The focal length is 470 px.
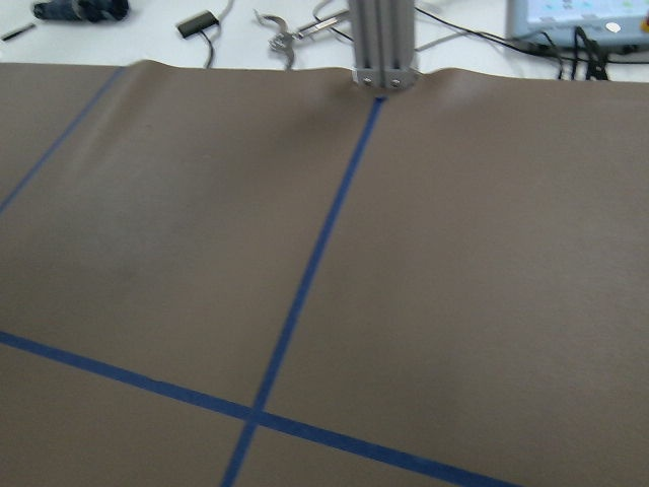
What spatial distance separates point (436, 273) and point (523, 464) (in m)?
0.150

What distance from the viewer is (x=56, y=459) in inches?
14.36

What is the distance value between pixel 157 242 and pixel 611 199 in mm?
417

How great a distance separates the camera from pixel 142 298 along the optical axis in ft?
1.423

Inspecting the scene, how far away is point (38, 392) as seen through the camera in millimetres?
401

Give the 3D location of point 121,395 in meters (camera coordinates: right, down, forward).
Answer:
(-0.167, 0.126, 0.384)

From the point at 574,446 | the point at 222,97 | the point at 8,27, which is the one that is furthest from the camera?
the point at 8,27

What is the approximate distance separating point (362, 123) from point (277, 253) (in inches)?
7.00

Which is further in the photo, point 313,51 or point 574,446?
point 313,51

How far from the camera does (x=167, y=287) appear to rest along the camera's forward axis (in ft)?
1.428

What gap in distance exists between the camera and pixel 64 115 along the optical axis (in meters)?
0.632

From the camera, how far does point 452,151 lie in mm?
457

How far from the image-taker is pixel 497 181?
16.84 inches

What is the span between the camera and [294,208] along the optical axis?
0.458 meters

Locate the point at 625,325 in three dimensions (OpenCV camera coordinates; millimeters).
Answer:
(216, 60, 335)

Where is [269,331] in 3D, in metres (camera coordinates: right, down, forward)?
(-0.046, 0.074, 0.389)

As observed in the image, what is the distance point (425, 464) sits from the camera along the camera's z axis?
0.312 meters

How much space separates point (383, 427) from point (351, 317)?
89 mm

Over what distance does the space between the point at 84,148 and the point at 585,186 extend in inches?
21.92

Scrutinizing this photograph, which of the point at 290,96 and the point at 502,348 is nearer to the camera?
the point at 502,348

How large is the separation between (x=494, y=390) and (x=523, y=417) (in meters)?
0.025

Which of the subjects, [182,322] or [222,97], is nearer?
[182,322]

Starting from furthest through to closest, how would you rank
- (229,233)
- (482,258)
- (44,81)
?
(44,81)
(229,233)
(482,258)
